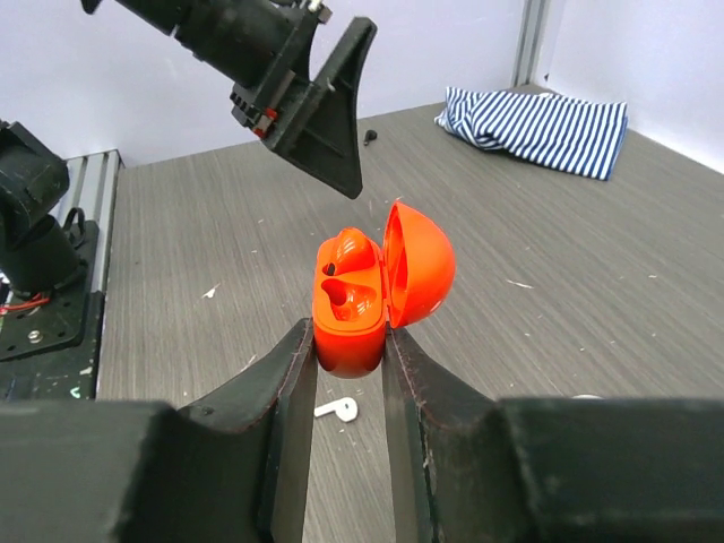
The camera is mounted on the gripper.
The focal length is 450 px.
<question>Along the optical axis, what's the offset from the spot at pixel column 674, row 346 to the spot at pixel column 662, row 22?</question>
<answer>How much farther the spot at pixel column 662, row 22 is than the spot at pixel column 674, row 346 from the camera: 23.5 cm.</answer>
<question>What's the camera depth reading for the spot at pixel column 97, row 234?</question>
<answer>Seen from the camera, the spot at pixel column 97, row 234 lies at a depth of 50.7 cm.</answer>
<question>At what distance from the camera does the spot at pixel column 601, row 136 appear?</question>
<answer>The estimated depth of the spot at pixel column 601, row 136 from the camera is 58.6 cm.</answer>
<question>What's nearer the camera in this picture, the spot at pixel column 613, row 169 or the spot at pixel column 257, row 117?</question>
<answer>Between the spot at pixel column 257, row 117 and the spot at pixel column 613, row 169, the nearer to the camera turns out to be the spot at pixel column 257, row 117.</answer>
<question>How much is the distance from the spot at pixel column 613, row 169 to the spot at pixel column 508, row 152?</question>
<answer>distance from the spot at pixel column 613, row 169 to the spot at pixel column 508, row 152 is roughly 13.0 cm</answer>
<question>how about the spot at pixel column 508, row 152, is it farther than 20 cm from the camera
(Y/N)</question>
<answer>Y</answer>
